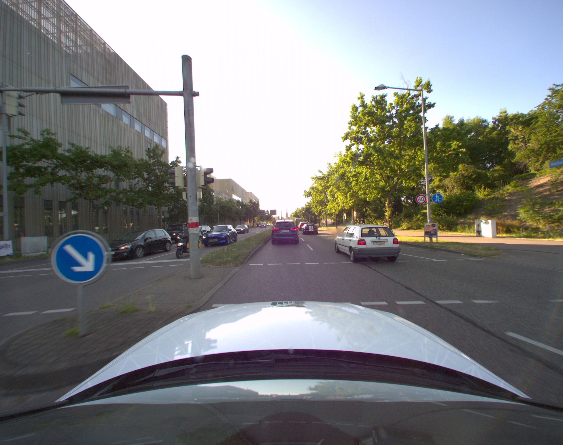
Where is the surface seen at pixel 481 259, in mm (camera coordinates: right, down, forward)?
(7402, 1427, 7976)

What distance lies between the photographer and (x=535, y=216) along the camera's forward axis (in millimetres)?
14195

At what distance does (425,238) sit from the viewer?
14.7 metres

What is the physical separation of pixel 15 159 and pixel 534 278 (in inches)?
1077

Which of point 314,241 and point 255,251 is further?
point 314,241

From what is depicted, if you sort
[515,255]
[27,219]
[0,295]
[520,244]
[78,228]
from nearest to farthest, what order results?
[0,295] < [515,255] < [520,244] < [27,219] < [78,228]

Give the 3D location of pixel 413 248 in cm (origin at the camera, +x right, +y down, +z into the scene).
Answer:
(683, 144, 1119)

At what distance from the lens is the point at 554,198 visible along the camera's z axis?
15067 mm

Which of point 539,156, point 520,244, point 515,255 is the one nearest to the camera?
point 515,255

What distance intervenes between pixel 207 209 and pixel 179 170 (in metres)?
36.8

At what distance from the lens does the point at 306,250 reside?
11.4 m

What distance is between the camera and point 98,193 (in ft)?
63.1

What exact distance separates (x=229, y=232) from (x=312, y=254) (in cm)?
794

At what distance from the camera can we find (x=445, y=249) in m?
10.1

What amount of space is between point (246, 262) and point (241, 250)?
188 centimetres

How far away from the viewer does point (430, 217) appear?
21.1 metres

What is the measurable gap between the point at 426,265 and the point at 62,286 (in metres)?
10.9

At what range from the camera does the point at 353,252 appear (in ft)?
25.7

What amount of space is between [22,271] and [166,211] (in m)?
35.4

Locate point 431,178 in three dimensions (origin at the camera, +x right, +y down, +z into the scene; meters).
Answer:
(20.66, -6.02, 29.70)

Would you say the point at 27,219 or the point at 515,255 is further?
the point at 27,219

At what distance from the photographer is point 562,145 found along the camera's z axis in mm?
14124
